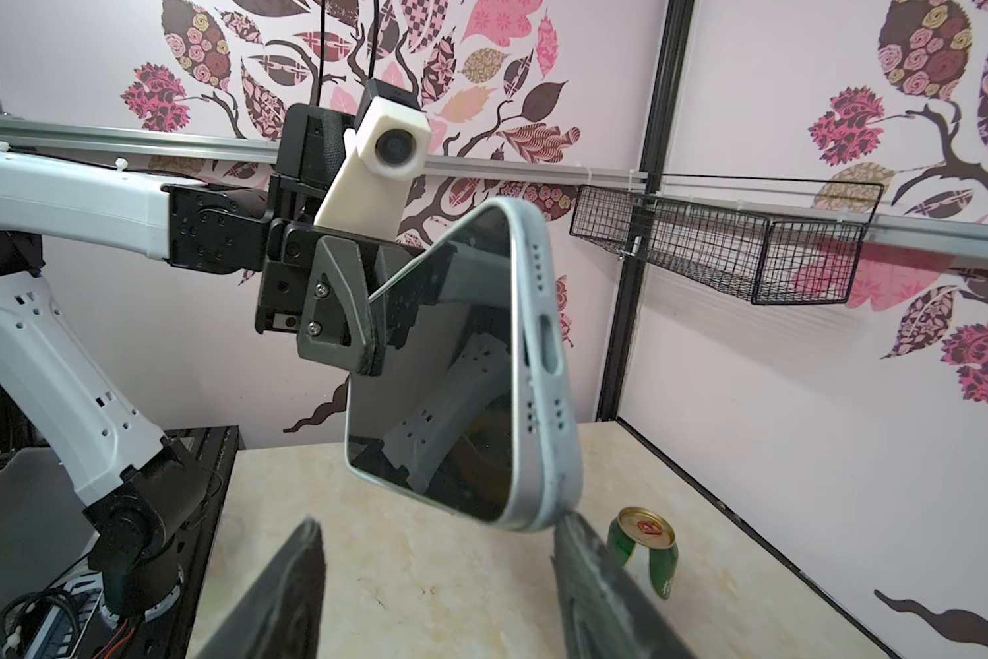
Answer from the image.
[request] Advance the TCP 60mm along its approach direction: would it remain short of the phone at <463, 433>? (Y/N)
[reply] N
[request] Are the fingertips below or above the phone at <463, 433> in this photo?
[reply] below
